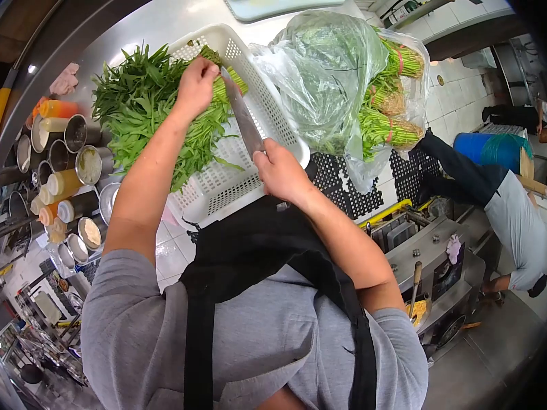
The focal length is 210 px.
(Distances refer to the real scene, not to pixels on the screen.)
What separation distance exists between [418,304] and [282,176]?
1.032 metres

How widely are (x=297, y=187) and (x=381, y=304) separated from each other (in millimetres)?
250

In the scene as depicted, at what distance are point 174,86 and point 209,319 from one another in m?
0.455

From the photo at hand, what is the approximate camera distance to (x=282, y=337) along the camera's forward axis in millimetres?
195

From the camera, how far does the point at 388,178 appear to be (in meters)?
1.531

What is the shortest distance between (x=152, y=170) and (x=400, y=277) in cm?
107.1

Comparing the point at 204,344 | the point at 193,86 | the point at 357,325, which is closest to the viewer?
the point at 204,344

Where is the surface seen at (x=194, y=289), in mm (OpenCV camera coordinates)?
(-88, 97, 213)

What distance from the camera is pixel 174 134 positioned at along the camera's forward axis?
35.0cm

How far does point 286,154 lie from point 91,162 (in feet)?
1.858

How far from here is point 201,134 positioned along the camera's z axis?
0.457 meters

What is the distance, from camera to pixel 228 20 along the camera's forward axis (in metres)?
0.438

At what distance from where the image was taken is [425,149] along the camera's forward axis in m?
1.504

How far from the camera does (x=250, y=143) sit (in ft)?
1.390

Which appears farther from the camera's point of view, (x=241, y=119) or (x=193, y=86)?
(x=241, y=119)

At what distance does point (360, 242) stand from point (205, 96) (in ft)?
1.303

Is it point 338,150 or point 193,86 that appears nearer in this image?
point 193,86

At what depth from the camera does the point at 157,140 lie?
1.101 feet

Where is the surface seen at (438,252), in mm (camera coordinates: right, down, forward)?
(900, 253, 853)

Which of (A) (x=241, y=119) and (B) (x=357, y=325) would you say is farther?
(A) (x=241, y=119)

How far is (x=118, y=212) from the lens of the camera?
28.5 cm

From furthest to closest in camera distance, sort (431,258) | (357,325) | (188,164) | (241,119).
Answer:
(431,258)
(188,164)
(241,119)
(357,325)

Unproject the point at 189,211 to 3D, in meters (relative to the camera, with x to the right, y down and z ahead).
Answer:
(-0.203, 0.017, 0.483)
